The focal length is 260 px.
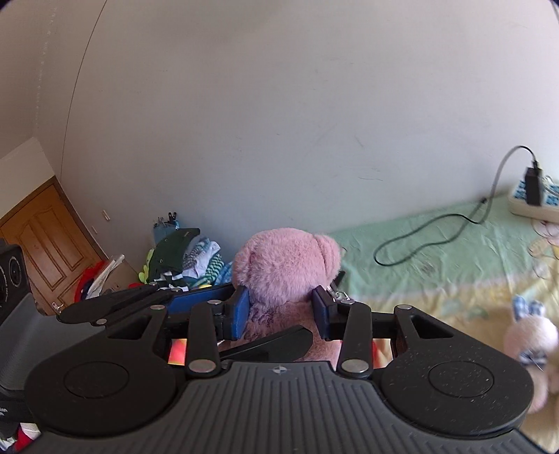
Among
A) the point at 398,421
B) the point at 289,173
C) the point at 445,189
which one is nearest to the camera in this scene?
the point at 398,421

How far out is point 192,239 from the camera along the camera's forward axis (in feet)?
2.89

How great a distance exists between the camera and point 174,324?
0.08 m

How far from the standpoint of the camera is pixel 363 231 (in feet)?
2.20

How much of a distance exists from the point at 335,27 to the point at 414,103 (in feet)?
0.77

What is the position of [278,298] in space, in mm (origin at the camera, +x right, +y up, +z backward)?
(-1, -36, -127)

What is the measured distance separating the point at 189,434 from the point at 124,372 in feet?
0.08

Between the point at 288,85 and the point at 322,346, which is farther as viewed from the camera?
the point at 288,85

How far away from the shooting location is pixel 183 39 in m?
0.57

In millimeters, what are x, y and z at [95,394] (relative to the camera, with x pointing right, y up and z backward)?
(-41, -37, -37)

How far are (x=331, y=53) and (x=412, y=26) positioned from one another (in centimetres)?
19.2

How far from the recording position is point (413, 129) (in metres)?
0.49

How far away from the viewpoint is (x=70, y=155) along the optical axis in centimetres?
136.5

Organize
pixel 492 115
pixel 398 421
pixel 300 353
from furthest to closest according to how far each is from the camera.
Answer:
pixel 492 115
pixel 300 353
pixel 398 421

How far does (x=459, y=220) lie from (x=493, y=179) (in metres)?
0.14

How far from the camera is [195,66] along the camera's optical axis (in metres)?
0.61

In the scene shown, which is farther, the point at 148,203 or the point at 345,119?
the point at 148,203

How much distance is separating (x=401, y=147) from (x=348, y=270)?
307 millimetres

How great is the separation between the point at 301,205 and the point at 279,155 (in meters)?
0.16

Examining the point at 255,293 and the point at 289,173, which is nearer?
the point at 255,293

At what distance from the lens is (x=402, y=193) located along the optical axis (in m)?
0.59

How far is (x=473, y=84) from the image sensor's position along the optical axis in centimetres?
35.9

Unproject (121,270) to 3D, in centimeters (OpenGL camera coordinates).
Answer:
(-84.1, -23.4, -117.3)
